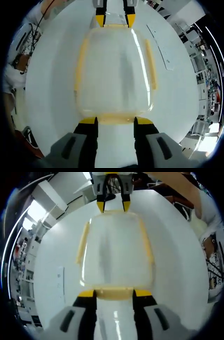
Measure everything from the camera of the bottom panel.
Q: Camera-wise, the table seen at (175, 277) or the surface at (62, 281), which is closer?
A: table seen at (175, 277)
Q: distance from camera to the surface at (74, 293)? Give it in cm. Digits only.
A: 20.1
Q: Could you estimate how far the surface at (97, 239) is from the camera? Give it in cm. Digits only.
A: 20.2
